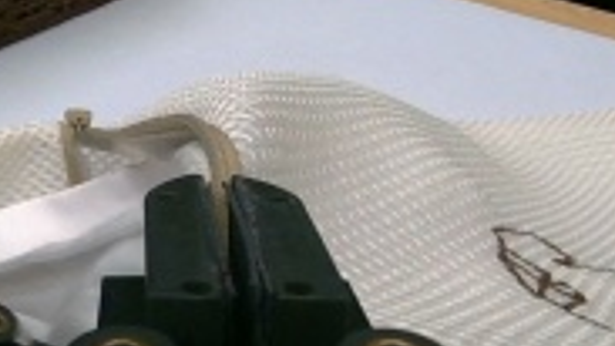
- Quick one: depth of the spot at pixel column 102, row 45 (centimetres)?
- 39.3 centimetres
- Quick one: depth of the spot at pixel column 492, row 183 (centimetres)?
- 29.8 centimetres
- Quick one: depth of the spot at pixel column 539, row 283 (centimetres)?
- 26.7 centimetres
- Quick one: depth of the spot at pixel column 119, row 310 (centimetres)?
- 8.7 centimetres
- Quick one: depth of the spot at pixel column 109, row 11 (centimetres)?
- 42.7 centimetres
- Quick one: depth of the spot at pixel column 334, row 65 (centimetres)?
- 39.4 centimetres
